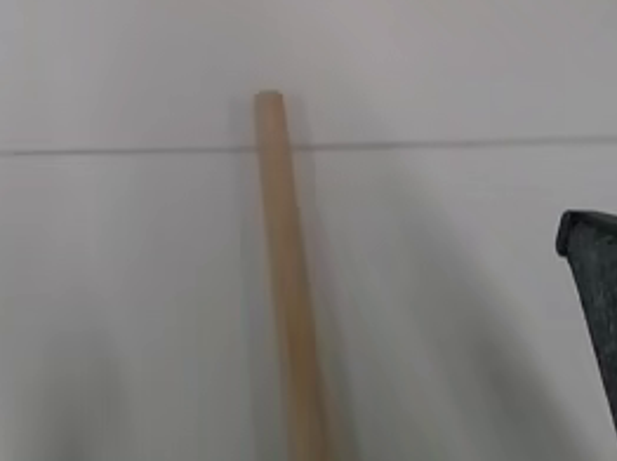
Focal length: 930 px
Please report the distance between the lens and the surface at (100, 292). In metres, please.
~0.193 metres.
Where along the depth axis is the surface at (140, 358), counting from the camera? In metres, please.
~0.184 metres.
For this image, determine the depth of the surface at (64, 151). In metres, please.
~0.220 metres.
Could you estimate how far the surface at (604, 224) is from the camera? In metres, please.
~0.100 metres.
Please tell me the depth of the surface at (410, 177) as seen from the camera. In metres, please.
~0.227 metres.
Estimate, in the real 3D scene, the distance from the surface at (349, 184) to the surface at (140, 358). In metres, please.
~0.069 metres.
